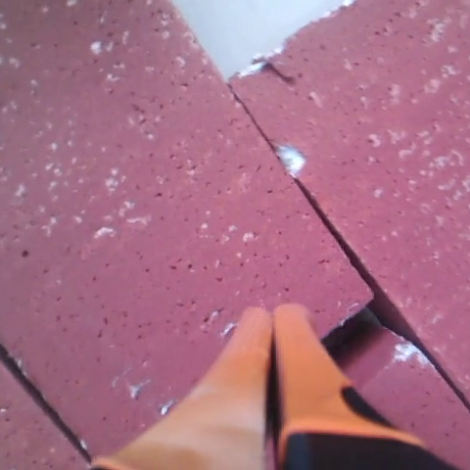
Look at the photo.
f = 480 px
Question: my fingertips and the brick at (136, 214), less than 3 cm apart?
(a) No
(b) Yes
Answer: (a) No

